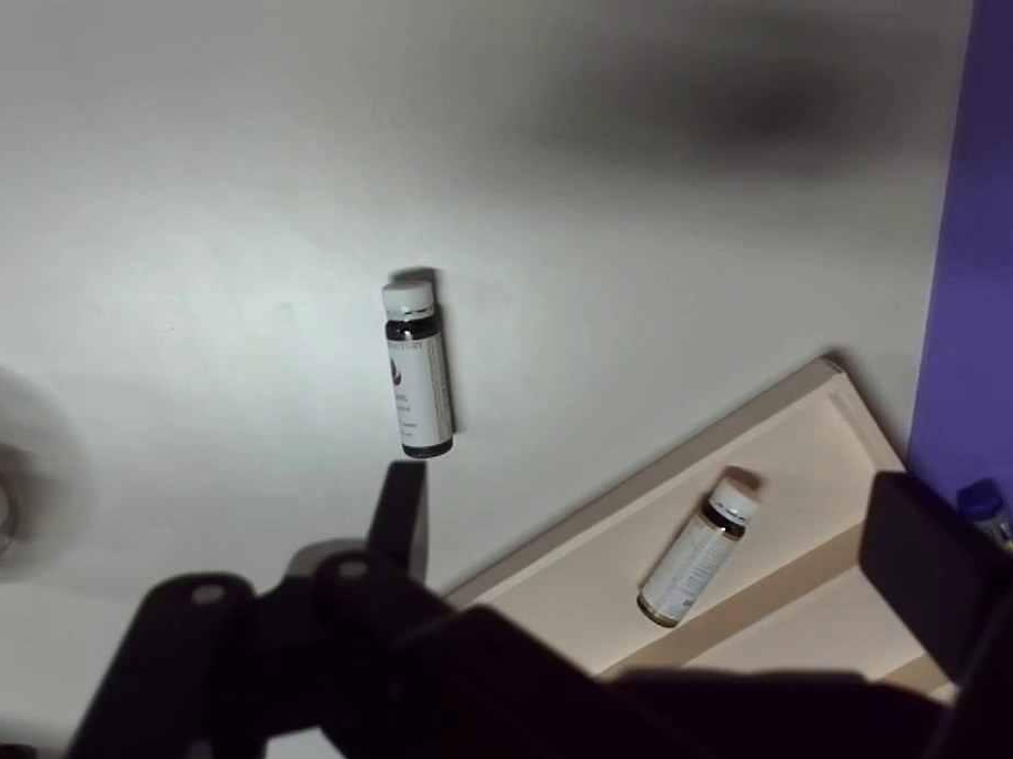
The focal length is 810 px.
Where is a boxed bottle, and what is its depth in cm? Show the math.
Pixel: (693, 562)
Opposite edges: (651, 619), (751, 476)
Apparent size = sqrt((751 - 651)^2 + (619 - 476)^2) = 174 px
Physical size ≈ 8.5 cm
Depth = focal length * physical size / apparent size = 810 * 8.5 / 174 = 39.6 cm
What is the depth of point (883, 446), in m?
0.374
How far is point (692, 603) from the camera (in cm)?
39.5
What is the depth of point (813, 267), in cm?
36.2
